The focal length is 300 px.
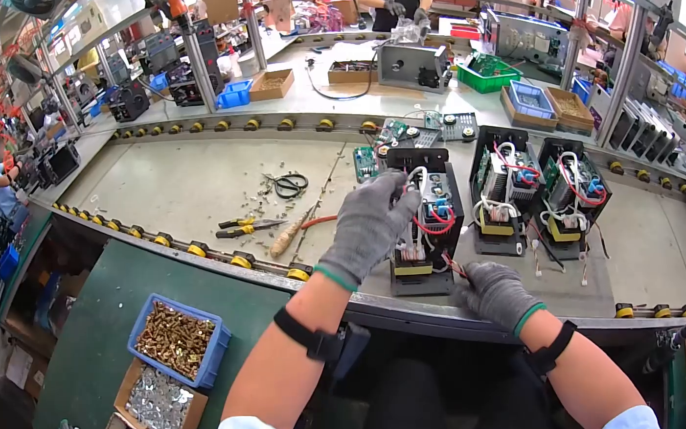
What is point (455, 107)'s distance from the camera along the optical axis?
1.047 meters

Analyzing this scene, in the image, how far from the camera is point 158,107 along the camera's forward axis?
1364 mm

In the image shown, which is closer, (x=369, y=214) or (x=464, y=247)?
(x=369, y=214)

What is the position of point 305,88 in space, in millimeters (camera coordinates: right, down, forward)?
(-157, -505, 1127)

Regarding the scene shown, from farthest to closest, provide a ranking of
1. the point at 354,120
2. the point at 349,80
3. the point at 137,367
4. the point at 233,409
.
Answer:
the point at 349,80, the point at 354,120, the point at 137,367, the point at 233,409

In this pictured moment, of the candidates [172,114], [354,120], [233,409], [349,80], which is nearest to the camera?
[233,409]

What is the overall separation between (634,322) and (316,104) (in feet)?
3.667

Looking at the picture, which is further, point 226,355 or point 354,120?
point 354,120

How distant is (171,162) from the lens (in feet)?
3.542

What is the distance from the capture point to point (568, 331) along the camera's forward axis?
29.7 centimetres

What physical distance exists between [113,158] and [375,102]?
130.6 centimetres

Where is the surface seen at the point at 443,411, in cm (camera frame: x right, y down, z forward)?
(21.1, 42.6, 52.1)

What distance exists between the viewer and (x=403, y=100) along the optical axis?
1000mm

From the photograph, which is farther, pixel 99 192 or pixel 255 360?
pixel 99 192

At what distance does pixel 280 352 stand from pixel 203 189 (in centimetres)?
77.3

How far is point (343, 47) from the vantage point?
5.007 ft

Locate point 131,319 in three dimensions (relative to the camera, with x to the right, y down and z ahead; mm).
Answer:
(-494, 236, 536)

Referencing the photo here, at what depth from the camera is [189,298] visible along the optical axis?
55.6cm

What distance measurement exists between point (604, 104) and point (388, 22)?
1287mm

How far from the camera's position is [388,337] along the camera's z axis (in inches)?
25.84

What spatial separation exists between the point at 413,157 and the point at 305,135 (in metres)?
0.548

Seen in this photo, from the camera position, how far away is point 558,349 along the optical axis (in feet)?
0.958

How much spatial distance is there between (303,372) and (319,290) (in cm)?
9.5
